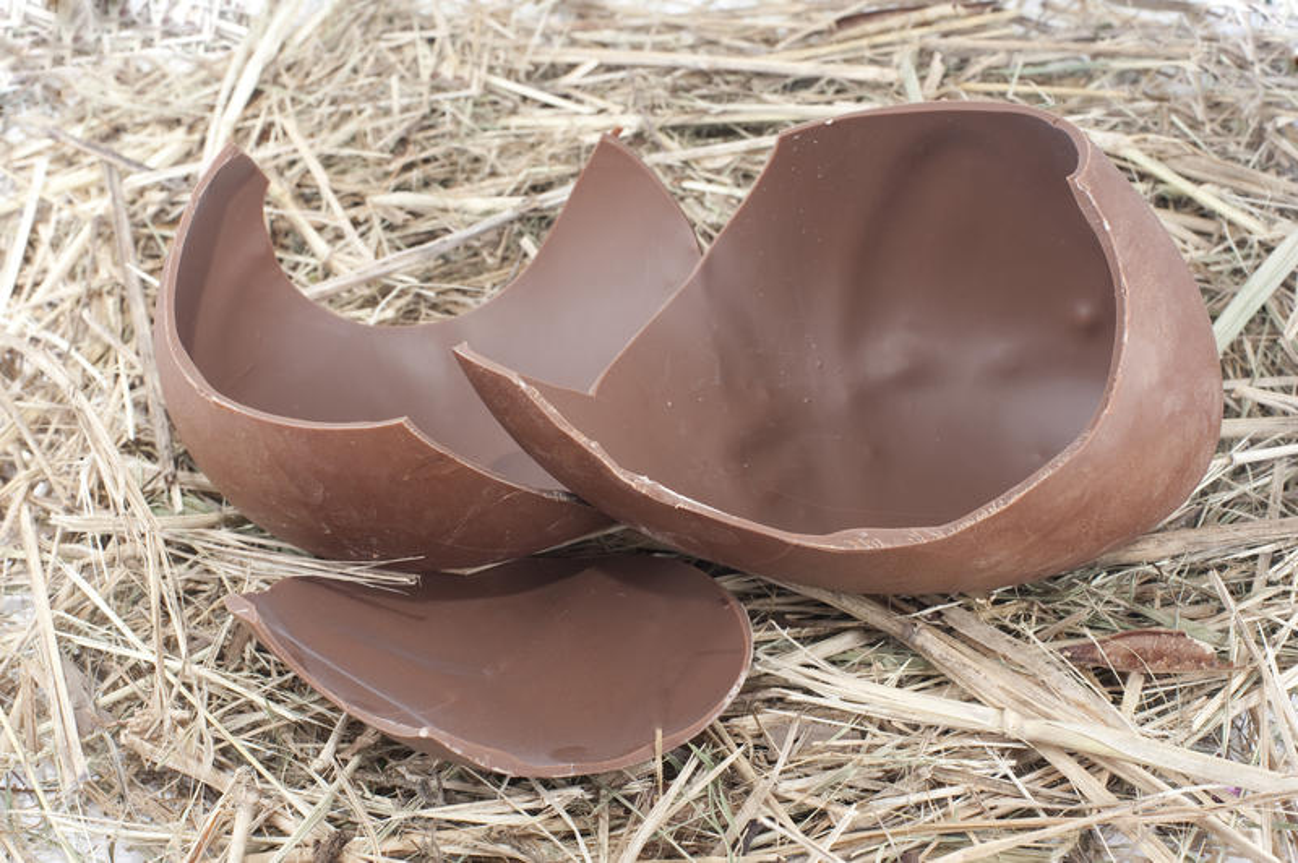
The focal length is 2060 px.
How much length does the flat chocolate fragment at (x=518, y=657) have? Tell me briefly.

Roughly 0.091 meters.

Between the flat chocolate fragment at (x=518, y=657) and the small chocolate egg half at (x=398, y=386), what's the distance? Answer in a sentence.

They're about 0.074 meters apart.

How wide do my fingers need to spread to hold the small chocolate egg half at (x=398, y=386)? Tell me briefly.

Looks like 0.104 meters.

